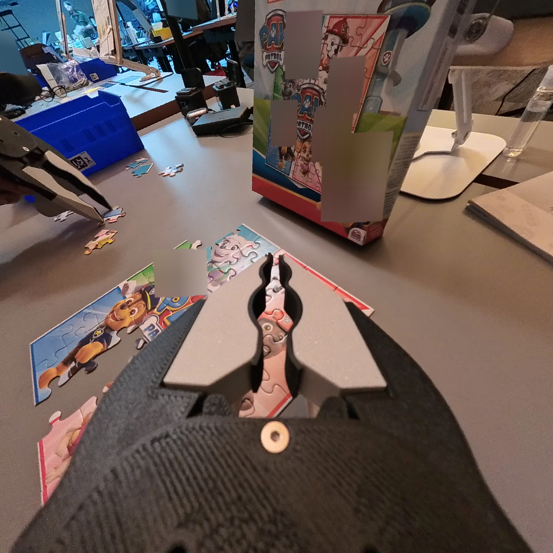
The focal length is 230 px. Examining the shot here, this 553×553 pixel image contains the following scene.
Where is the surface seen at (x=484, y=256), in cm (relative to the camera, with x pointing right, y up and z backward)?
(18.6, 1.8, -20.7)

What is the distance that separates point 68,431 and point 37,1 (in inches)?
285.12

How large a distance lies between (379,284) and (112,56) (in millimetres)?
1334

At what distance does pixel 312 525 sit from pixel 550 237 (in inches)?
11.43

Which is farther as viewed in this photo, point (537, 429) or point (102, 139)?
point (102, 139)

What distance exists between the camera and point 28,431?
0.19 m

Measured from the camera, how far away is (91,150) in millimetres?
501

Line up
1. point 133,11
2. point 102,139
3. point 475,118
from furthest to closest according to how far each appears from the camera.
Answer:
1. point 133,11
2. point 102,139
3. point 475,118

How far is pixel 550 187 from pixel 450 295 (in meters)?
0.17

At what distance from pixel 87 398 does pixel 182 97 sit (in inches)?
28.33

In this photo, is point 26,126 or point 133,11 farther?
point 133,11

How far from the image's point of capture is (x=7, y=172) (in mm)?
282

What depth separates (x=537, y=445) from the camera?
0.421 ft

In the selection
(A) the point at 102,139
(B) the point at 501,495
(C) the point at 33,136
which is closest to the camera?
(B) the point at 501,495

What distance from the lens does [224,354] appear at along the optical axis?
2.85 inches

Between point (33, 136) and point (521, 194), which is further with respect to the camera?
point (33, 136)

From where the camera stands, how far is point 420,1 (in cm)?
13.6

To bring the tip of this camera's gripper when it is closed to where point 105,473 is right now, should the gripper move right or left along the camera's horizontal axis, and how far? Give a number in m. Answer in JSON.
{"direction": "left", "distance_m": 0.034}

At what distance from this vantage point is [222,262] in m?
0.27

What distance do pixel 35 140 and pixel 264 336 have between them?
42.6cm

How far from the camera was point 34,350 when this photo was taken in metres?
0.24

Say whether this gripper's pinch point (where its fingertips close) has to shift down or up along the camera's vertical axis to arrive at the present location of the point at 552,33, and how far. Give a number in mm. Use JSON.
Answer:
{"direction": "up", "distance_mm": 134}

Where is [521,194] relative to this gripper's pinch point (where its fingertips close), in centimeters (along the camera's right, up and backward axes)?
(24.8, 6.8, -8.2)

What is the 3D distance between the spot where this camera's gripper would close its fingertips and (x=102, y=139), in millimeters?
586

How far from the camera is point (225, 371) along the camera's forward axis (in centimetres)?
6.7

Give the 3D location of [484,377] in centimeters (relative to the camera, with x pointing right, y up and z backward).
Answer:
(13.7, -6.6, -15.2)

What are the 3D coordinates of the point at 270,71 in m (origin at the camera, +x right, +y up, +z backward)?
(-0.006, 0.205, -0.232)
